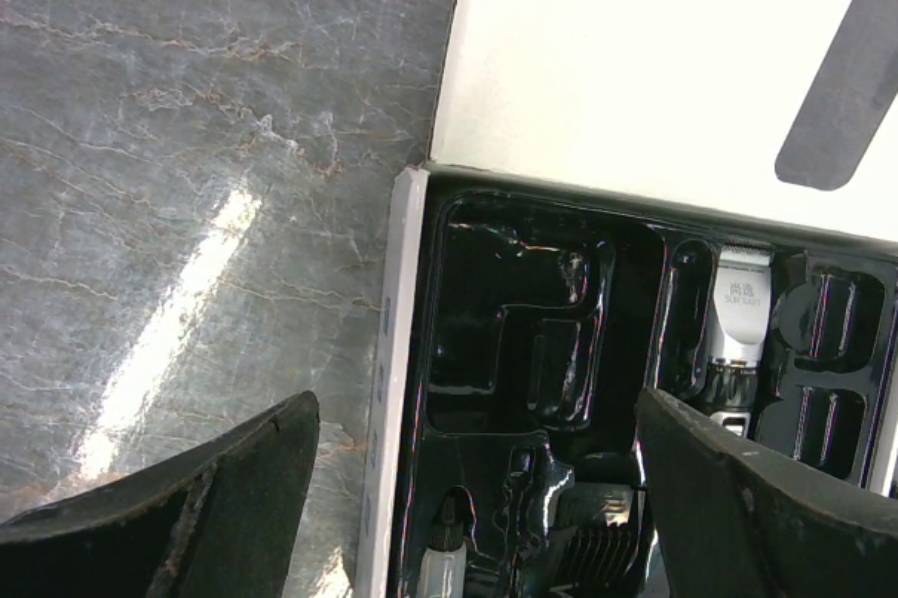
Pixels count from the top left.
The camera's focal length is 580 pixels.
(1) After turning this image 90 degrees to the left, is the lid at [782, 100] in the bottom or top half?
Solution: Top
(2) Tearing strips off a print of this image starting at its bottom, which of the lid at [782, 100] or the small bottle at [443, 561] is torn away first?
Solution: The small bottle
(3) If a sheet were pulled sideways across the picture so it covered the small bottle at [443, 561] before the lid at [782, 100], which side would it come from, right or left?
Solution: Left
